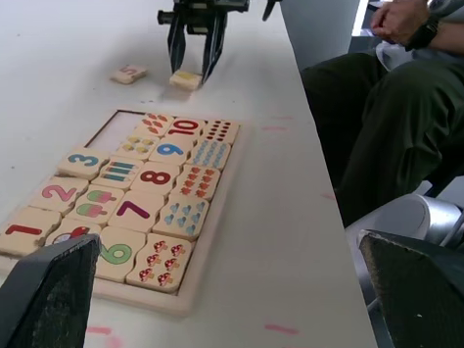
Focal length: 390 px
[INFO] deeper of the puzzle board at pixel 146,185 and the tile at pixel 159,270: puzzle board
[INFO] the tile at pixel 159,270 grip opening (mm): 28
